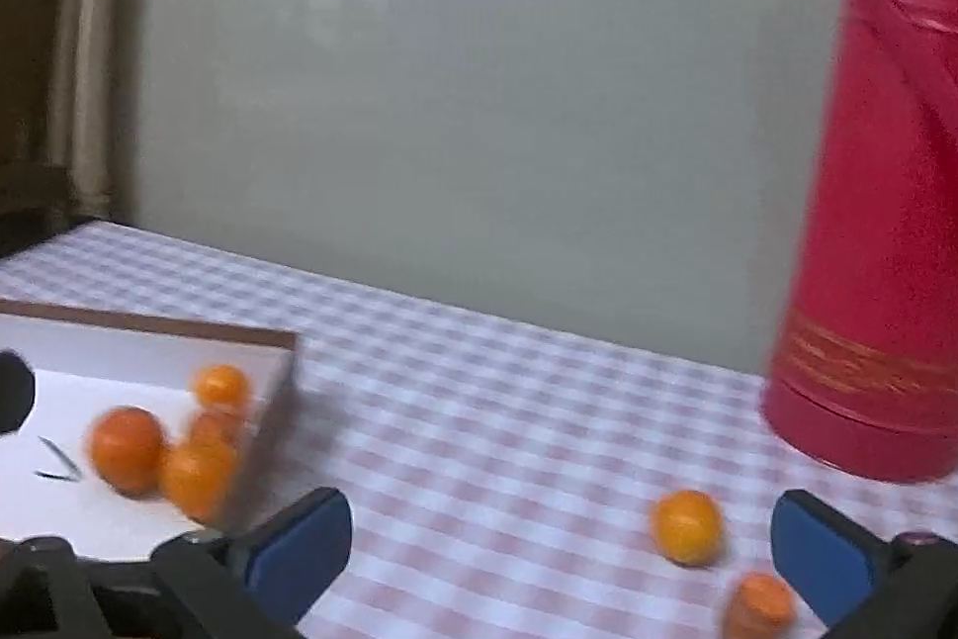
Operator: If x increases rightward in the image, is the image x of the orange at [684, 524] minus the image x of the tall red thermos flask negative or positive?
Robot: negative
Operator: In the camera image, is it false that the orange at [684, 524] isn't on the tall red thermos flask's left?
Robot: yes
